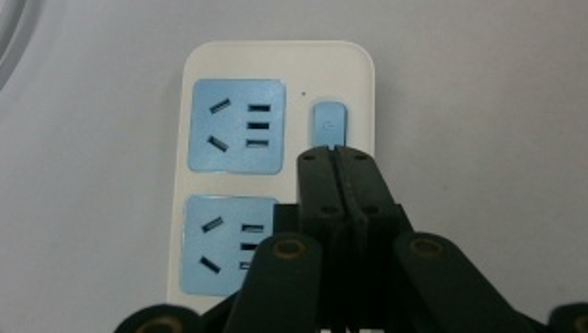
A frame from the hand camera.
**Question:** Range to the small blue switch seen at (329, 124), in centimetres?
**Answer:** About 14.5 centimetres

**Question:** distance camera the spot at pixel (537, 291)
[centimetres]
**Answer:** About 16.0 centimetres

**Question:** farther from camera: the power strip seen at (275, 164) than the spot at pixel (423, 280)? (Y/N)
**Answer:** Y

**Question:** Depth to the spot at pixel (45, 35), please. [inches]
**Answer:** About 7.7 inches

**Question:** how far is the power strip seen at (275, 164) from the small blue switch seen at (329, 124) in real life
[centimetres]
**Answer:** About 2.3 centimetres

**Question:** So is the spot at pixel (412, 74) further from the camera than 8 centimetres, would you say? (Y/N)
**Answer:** Y

